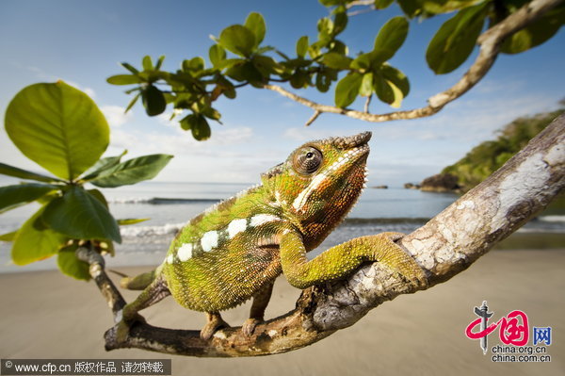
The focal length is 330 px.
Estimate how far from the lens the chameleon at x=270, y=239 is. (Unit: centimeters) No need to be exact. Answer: 16 cm.
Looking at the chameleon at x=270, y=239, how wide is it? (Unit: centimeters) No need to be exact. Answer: Close to 5 cm.
